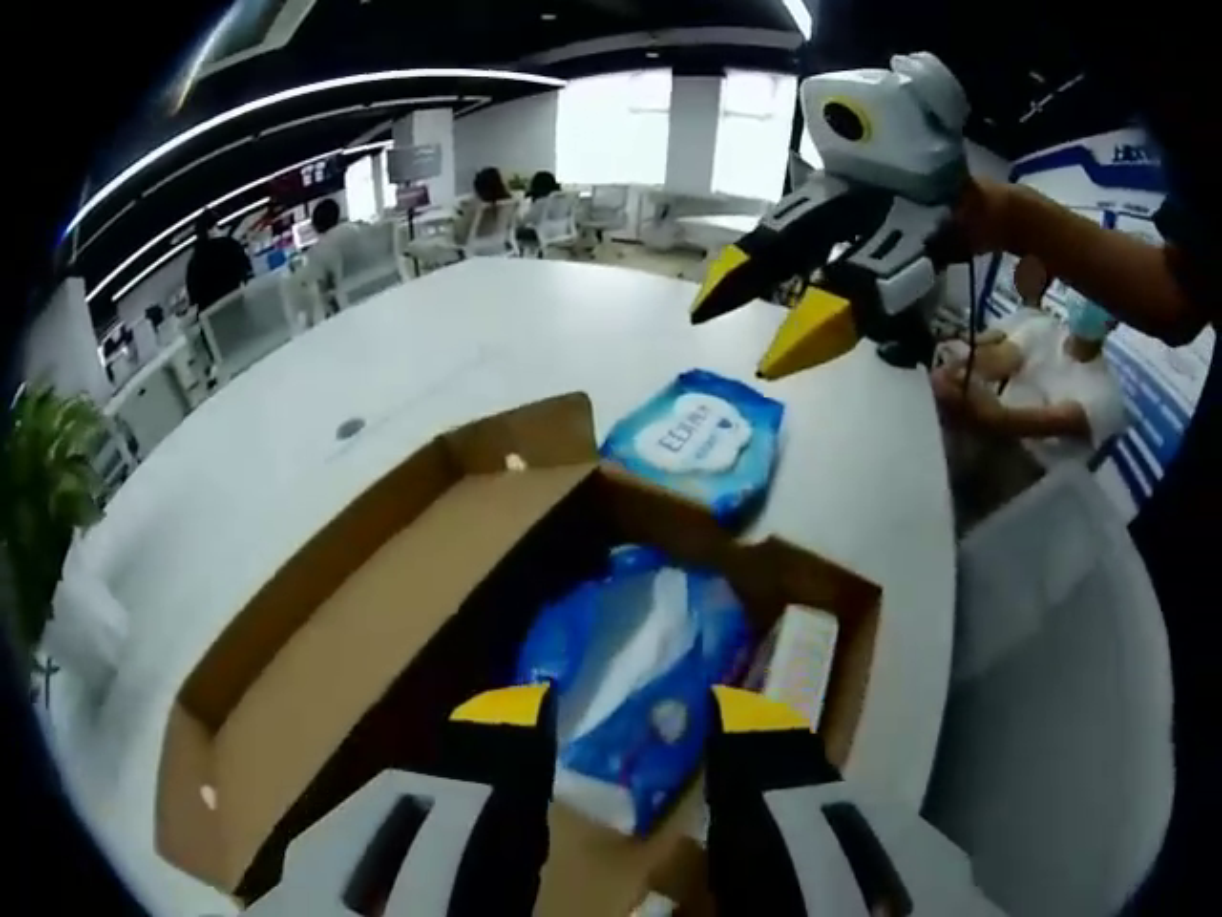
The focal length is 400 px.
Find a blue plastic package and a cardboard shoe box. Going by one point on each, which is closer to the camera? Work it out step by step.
Blue plastic package: pixel (701, 438), depth ~ 30.9 cm
Cardboard shoe box: pixel (329, 686), depth ~ 12.8 cm
Comparison: 12.8 < 30.9
Closer to the camera: cardboard shoe box
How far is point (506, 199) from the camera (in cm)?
200.1
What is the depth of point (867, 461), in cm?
36.5
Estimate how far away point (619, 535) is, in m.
0.220
